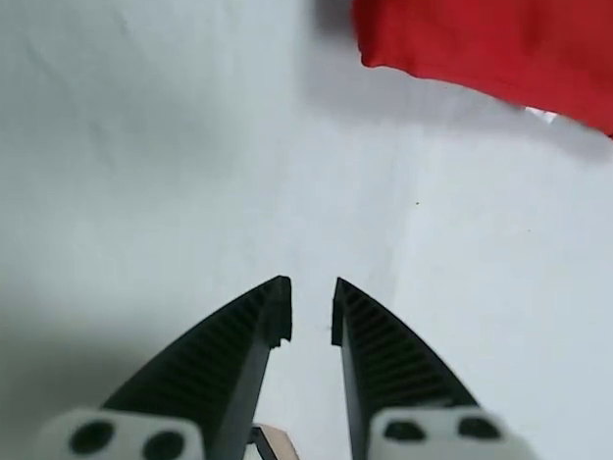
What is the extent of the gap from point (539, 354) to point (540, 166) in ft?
0.310

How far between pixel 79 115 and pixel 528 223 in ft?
0.669

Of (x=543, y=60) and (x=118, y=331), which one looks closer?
(x=543, y=60)

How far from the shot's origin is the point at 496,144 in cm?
19.6

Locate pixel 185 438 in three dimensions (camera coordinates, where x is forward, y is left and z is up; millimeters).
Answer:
(73, 20, -34)

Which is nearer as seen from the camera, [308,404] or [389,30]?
[389,30]

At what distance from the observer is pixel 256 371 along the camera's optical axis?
0.110 m

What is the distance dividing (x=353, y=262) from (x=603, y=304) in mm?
127

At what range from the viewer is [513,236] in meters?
0.206

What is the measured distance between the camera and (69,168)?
0.630 ft

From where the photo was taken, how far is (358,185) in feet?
0.651

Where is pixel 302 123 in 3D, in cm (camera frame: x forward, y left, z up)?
(19.2, 0.2, 4.6)

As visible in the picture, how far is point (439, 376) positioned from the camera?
3.65 inches

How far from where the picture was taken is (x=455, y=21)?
14.7 centimetres

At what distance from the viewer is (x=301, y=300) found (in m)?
0.210

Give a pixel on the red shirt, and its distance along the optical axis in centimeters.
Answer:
(483, 43), 15.2 centimeters

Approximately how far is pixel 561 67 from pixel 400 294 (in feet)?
0.375

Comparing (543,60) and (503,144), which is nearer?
(543,60)
